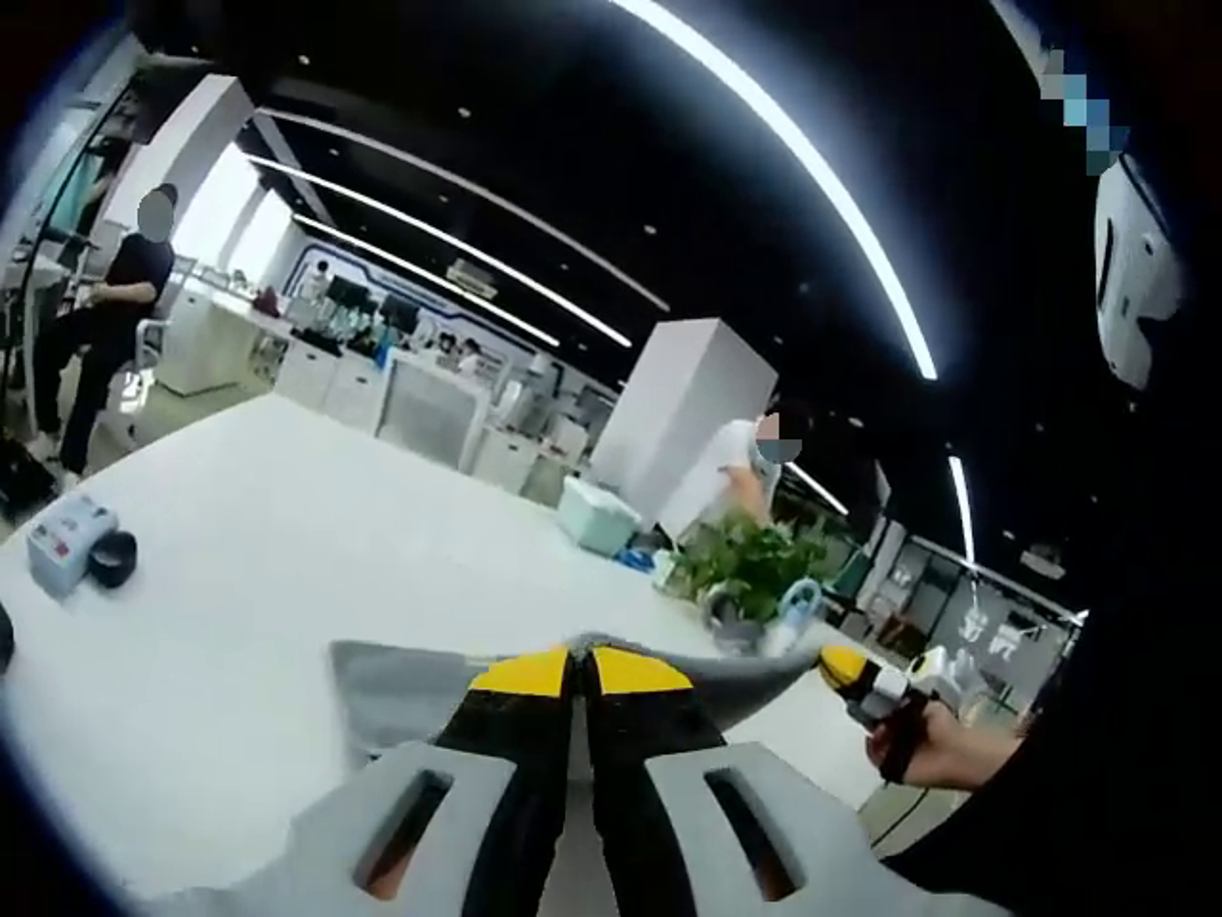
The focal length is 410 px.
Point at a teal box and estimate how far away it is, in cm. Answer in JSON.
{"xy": [596, 516], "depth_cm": 104.6}
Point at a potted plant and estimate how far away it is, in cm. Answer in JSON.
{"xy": [745, 562], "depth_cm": 88.3}
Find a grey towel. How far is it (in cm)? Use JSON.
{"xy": [392, 681], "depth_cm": 28.6}
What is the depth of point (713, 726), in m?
0.067
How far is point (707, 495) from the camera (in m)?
1.795
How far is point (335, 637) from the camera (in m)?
0.296
